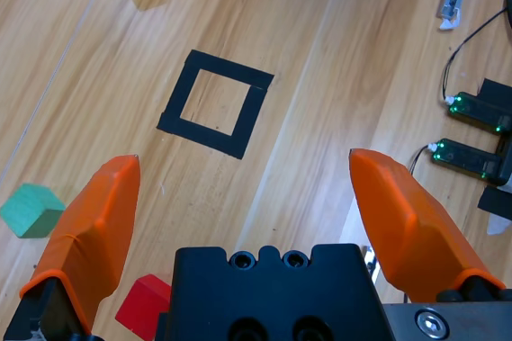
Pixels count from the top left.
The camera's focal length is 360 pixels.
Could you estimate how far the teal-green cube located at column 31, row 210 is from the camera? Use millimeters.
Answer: 354 millimeters.
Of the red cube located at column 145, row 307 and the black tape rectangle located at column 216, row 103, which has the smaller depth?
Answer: The red cube.
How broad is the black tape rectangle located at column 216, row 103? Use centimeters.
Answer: 10.1 centimeters.
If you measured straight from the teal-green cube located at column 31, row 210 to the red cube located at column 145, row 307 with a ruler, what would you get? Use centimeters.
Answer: 15.2 centimeters.
